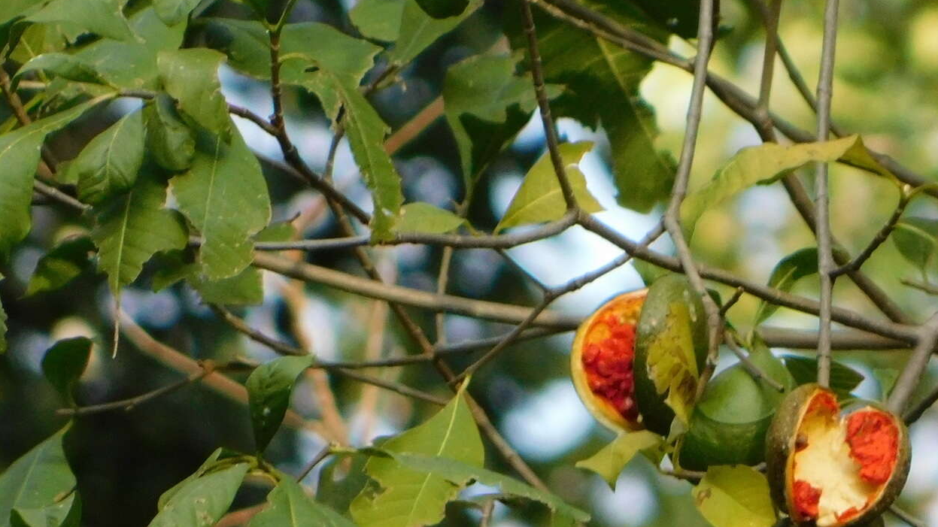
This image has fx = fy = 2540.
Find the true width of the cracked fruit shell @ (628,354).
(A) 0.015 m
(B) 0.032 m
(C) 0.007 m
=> (B)
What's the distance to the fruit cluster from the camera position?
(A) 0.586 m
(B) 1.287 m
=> (A)
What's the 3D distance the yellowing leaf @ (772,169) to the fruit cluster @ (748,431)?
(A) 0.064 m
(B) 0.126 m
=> (A)
